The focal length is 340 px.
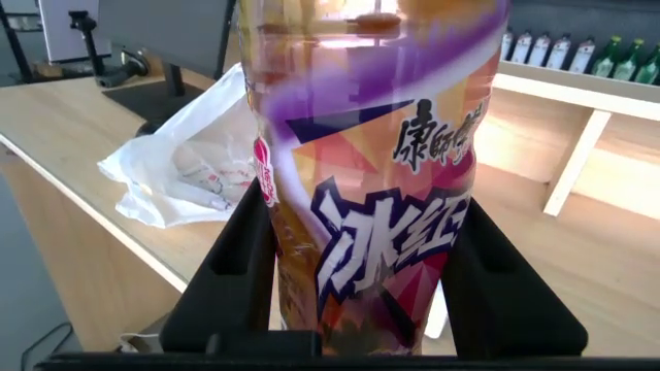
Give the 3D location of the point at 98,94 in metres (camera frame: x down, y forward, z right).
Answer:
(-0.211, 0.740, -0.514)

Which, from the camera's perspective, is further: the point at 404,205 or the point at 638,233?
the point at 638,233

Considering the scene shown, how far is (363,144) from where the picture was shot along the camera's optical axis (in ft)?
0.219

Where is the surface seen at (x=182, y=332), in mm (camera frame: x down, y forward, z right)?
(28, 66, -29)

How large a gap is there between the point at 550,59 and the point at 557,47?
5.9 cm

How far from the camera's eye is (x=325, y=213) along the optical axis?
2.97 inches

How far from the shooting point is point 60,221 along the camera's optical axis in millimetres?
919

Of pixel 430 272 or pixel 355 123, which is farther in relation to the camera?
pixel 430 272

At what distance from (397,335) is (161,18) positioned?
2.485ft

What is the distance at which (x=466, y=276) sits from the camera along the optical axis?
83 mm

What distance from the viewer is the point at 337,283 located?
84 millimetres

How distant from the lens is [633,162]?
1.455 feet

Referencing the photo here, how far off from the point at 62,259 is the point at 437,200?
1.208 metres

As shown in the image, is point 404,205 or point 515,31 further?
point 515,31

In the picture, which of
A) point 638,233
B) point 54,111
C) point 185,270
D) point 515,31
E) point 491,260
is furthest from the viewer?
point 515,31

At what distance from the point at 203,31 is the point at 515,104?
527mm

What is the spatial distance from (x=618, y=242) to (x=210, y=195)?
19.49 inches

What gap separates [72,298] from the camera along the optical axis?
1.036 m

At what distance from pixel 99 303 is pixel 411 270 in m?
1.341

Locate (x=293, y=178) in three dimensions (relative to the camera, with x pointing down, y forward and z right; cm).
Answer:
(-0.2, 7.5, -0.8)

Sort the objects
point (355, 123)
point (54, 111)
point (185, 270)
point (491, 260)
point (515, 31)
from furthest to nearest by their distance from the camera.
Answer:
point (515, 31) → point (54, 111) → point (185, 270) → point (491, 260) → point (355, 123)

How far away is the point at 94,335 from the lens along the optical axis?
1144 millimetres

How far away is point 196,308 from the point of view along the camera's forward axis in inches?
2.77
